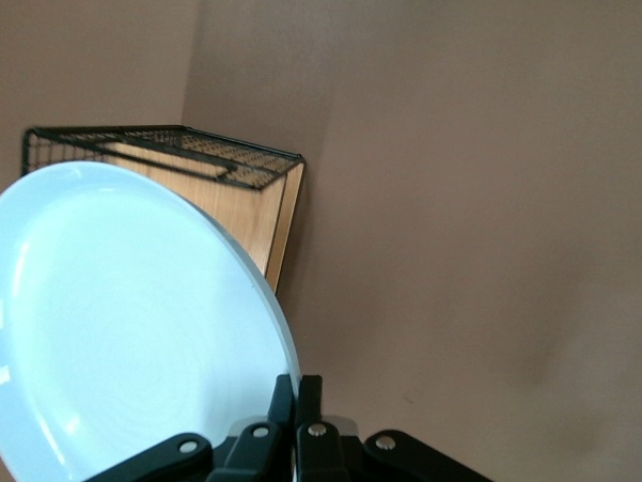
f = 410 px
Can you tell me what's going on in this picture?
A black gripper holds the edge of a round, shallow dish in front of a wooden item with a black wire frame, with plain walls behind.
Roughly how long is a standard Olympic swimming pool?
An Olympic swimming pool is 50 metres long.
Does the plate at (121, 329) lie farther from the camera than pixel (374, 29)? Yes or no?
No
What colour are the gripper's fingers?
Black
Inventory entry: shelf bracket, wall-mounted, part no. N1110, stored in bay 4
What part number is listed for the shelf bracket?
N1110
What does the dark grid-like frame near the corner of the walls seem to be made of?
Metal wire
